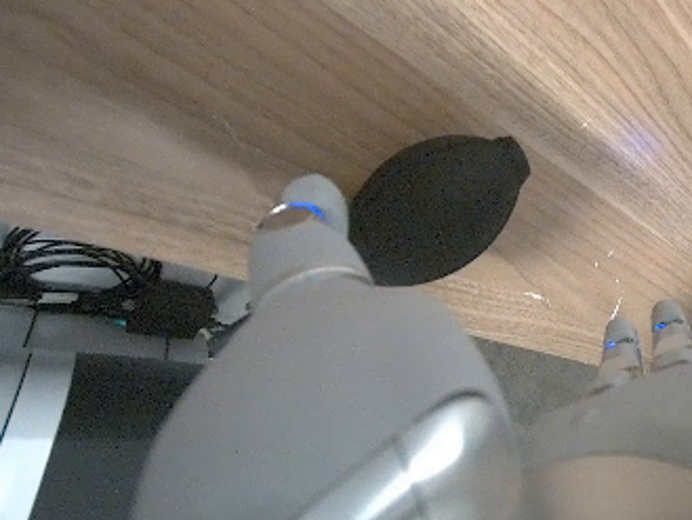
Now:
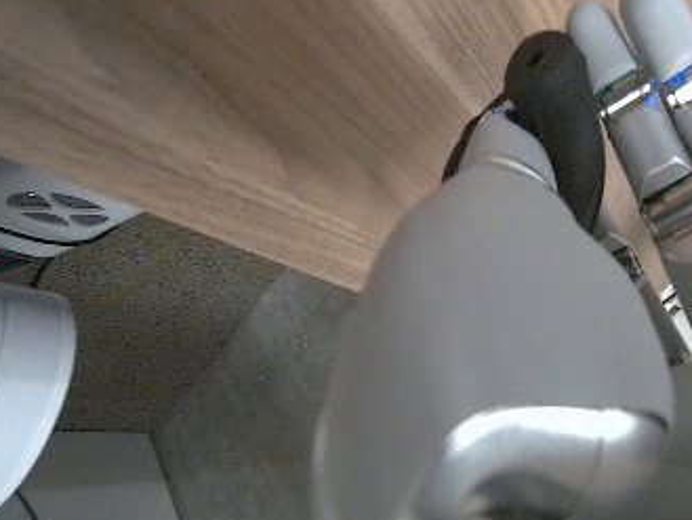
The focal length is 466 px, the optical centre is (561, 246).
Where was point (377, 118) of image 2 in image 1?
hidden
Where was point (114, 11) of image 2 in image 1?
[270, 155]
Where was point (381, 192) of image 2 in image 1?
hidden
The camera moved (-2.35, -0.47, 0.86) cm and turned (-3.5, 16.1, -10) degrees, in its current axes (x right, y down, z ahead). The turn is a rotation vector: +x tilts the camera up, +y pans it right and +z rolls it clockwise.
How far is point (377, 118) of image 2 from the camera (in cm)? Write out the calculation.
Same point in image 1: hidden, so can't triangulate
Depth by eye ~ 20.9 cm
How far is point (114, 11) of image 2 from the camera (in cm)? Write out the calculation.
Same point in image 1: (270, 155)
Lens distortion: small, but non-square pixels can throw off triangulation
Depth by eye ~ 13.3 cm
